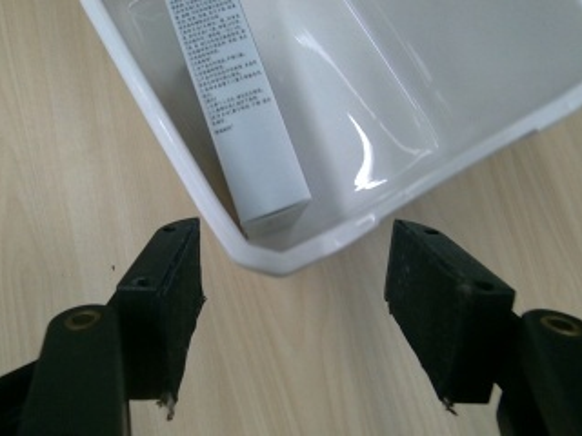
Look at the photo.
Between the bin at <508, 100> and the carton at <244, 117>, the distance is 0.155 m.
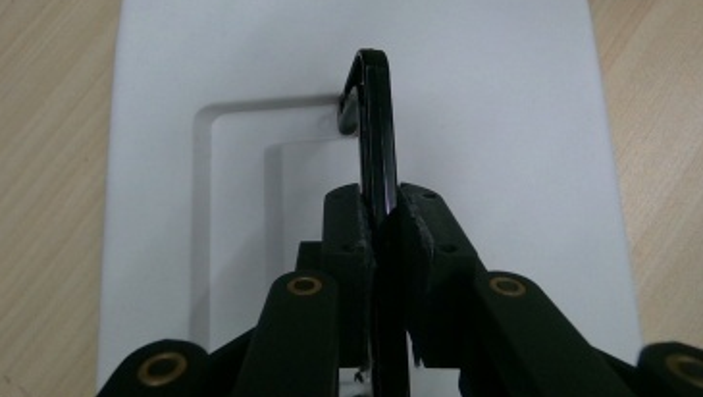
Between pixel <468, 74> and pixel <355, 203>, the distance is 0.075 m.
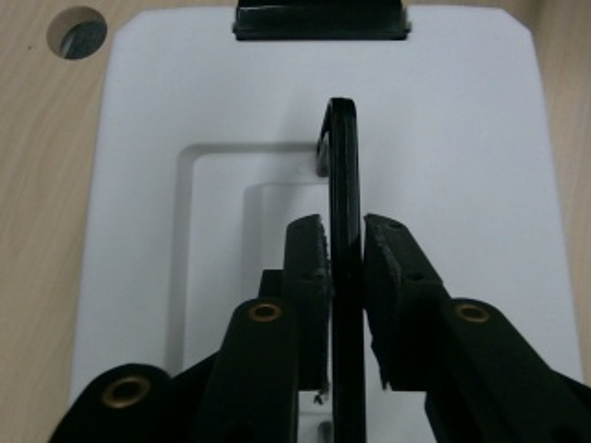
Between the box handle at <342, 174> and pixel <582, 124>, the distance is 0.295 m.
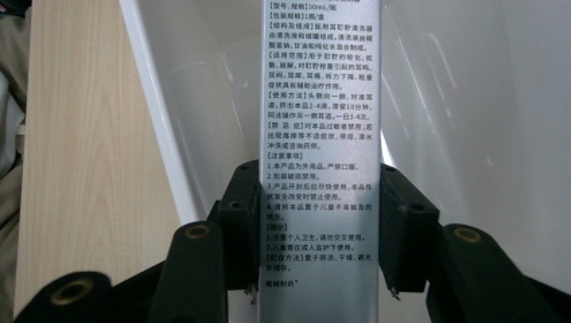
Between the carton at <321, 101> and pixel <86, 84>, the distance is 0.262 m.
